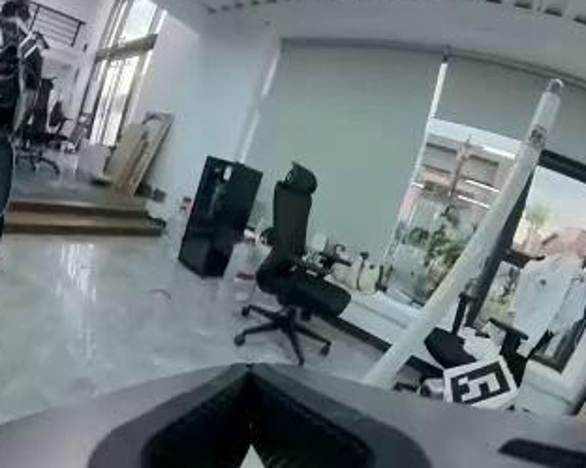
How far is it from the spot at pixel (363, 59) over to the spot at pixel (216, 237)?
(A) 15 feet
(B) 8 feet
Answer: (B)
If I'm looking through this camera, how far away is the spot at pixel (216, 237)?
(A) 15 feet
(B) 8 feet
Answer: (B)
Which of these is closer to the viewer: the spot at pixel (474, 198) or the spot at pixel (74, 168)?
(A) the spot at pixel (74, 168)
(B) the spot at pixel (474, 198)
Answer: (B)
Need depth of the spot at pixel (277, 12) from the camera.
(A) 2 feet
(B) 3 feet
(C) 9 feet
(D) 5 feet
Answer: (C)
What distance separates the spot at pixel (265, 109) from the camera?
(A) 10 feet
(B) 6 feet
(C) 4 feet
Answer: (A)
